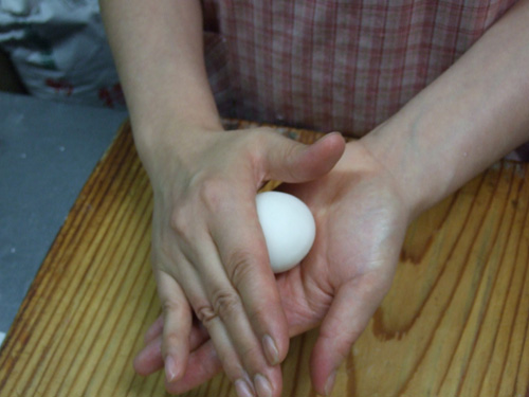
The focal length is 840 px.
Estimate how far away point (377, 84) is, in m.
0.523
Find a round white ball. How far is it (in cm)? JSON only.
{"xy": [285, 229], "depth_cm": 41.9}
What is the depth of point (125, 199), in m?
0.508
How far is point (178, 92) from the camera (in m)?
0.476
